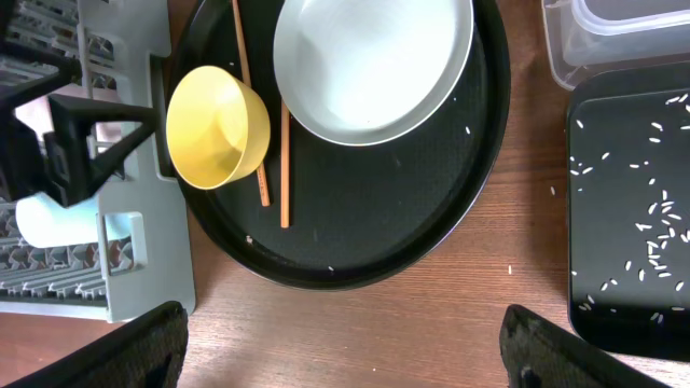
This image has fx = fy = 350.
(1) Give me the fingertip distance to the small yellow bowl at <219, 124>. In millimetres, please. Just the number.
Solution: 348
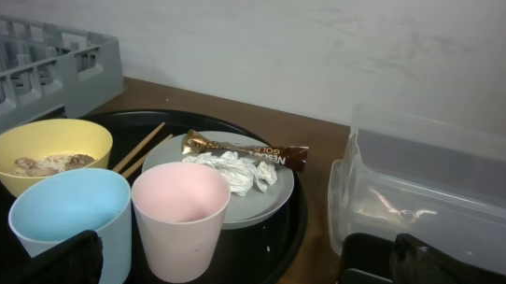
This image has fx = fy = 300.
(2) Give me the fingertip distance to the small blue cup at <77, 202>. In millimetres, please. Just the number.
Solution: 200
